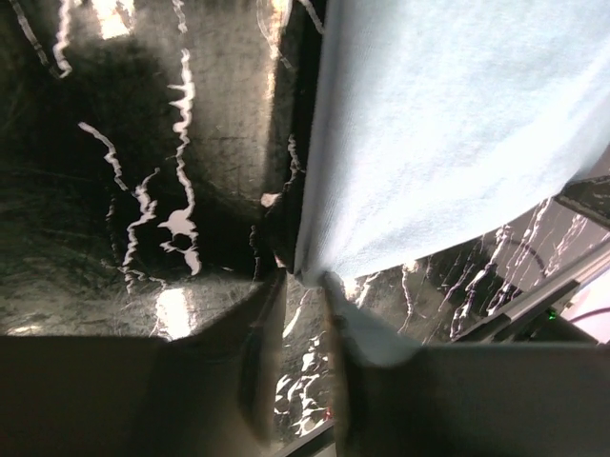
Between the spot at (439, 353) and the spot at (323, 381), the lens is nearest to the spot at (439, 353).
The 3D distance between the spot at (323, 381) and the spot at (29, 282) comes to 6.8 inches.
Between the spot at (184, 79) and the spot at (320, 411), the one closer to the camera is the spot at (184, 79).
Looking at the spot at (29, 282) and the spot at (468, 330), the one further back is the spot at (468, 330).
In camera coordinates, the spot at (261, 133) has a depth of 4.5 inches.
